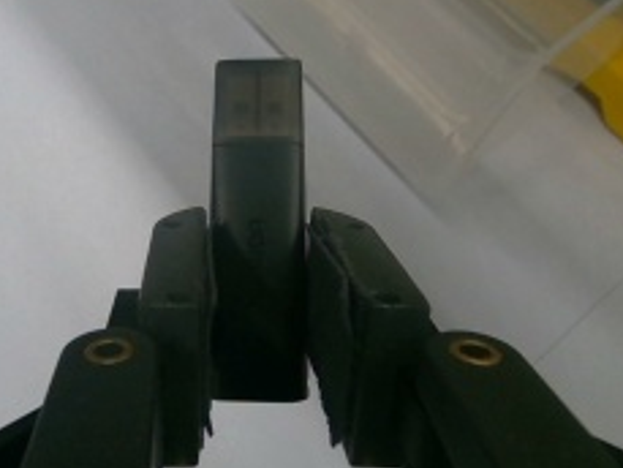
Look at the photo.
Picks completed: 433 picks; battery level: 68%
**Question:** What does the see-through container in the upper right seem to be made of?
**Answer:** It seems to be made of clear plastic.

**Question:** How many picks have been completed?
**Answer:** 433 picks have been completed.

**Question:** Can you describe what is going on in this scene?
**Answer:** A dark stick-shaped device with a see-through cap sits between the two black jaws of a gripper. Below it is a pale, plain surface, with a clear container and part of a yellow object towards the top right.

**Question:** Measure how far the spot at (248, 131) and the small dark USB stick at (257, 224) are from each other. Reply in plain English.
**Answer:** Estimated: 14 millimeters.

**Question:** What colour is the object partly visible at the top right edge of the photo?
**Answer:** It is yellow.

